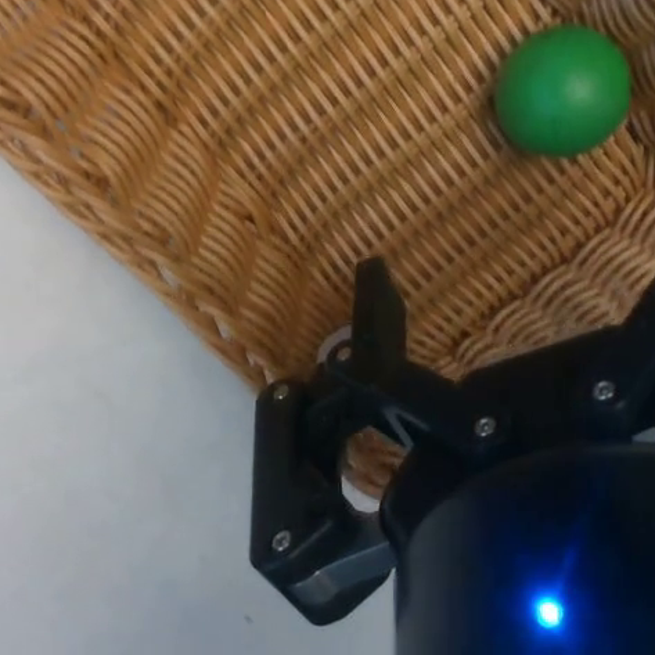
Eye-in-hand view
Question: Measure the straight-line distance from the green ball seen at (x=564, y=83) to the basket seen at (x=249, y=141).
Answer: The estimated distance from the basket seen at (x=249, y=141) to the green ball seen at (x=564, y=83) is 113 mm.

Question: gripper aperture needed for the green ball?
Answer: In reality, the green ball is 45 mm wide.

